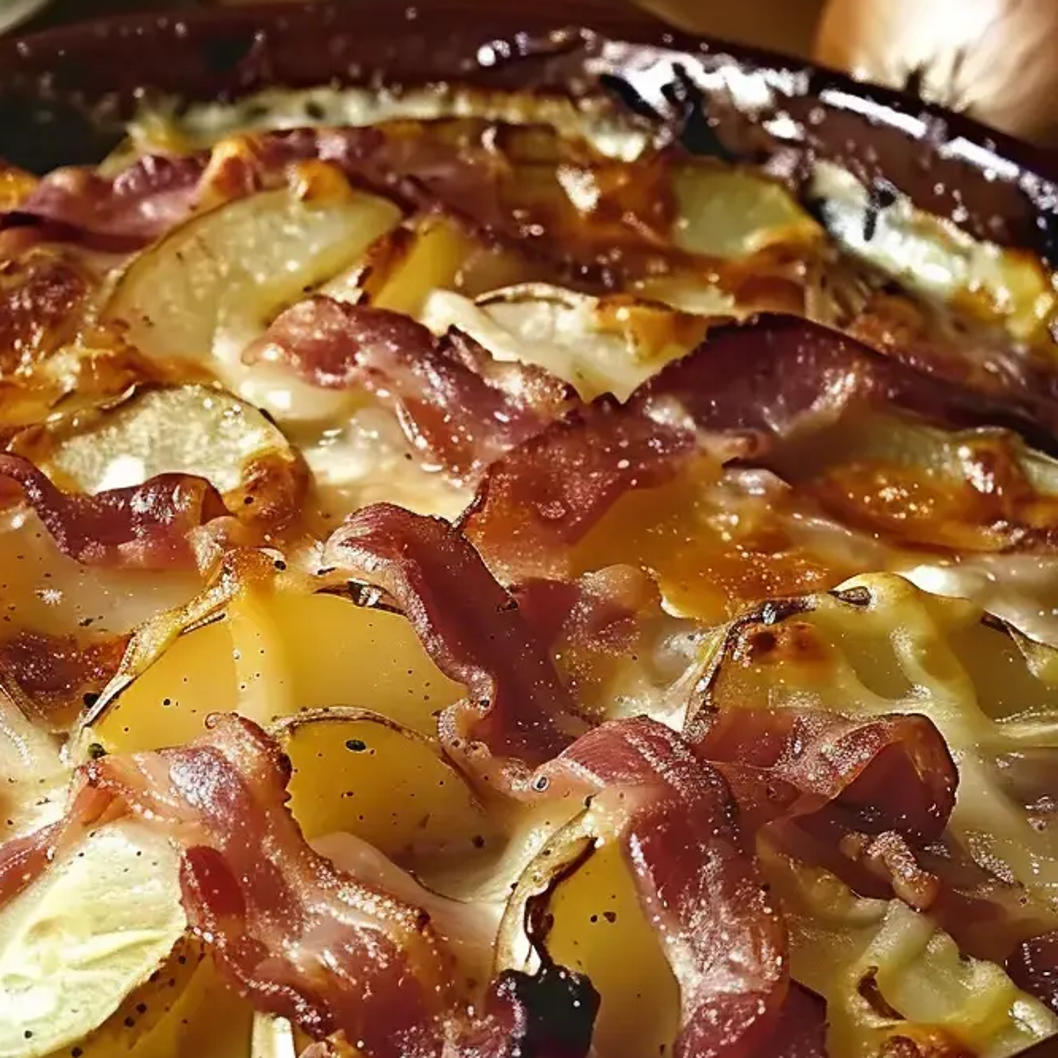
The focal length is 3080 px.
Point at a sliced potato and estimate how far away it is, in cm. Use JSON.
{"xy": [29, 966], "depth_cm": 46.4}
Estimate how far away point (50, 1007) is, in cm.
45.4
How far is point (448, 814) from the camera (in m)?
0.488
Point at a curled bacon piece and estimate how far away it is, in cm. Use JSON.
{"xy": [329, 958], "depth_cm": 45.0}
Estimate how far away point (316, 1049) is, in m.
0.438
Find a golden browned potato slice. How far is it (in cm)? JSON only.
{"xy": [274, 671], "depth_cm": 49.0}
